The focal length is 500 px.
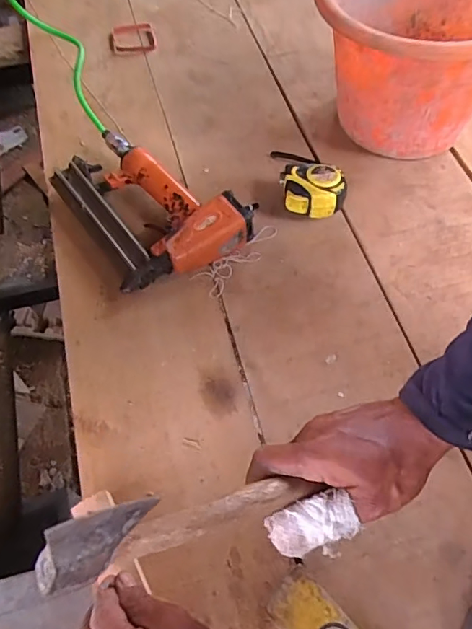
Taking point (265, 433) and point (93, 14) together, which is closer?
point (265, 433)

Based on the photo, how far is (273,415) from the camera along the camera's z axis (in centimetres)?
53.0

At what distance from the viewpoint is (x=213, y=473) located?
1.640 feet

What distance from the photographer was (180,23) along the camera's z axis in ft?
2.91

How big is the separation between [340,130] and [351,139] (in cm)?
2.8

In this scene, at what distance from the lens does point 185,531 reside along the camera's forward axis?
301 millimetres

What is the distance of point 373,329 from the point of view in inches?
22.76

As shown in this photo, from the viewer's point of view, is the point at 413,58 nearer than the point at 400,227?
Yes

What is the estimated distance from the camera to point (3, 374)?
656 millimetres

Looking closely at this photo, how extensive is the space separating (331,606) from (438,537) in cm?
12.4

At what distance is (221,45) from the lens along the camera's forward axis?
867 mm

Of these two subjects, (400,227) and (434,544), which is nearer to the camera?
(434,544)

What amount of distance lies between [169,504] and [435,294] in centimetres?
38.9

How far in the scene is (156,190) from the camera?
2.124 ft

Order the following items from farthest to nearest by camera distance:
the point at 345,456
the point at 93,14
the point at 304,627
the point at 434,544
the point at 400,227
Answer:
the point at 93,14
the point at 400,227
the point at 434,544
the point at 304,627
the point at 345,456

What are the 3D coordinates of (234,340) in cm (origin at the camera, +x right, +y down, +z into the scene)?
(-0.1, 2.9, 57.4)

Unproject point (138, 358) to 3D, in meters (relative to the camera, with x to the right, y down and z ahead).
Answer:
(-0.111, 0.049, 0.564)

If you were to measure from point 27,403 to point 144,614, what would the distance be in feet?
3.38

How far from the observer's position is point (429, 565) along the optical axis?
0.46 meters

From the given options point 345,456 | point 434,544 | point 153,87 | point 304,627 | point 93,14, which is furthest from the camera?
point 93,14

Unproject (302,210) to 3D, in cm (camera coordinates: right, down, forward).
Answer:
(8.5, -13.4, 64.3)

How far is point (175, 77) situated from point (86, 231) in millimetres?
344

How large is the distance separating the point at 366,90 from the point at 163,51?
0.40 metres
